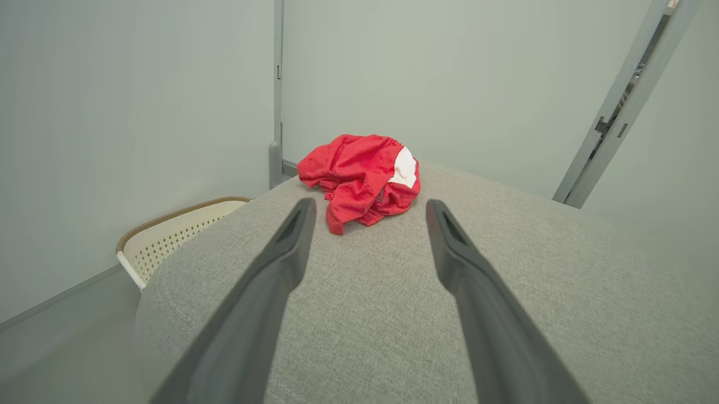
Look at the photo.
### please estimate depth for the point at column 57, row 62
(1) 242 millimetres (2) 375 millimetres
(2)

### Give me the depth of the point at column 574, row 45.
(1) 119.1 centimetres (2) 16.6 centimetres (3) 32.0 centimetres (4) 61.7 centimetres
(4)

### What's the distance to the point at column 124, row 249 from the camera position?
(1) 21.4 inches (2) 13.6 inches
(1)

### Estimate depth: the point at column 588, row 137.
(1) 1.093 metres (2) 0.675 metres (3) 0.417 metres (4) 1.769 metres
(2)

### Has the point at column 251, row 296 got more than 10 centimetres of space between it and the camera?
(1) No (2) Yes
(1)

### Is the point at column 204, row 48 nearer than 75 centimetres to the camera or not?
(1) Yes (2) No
(1)

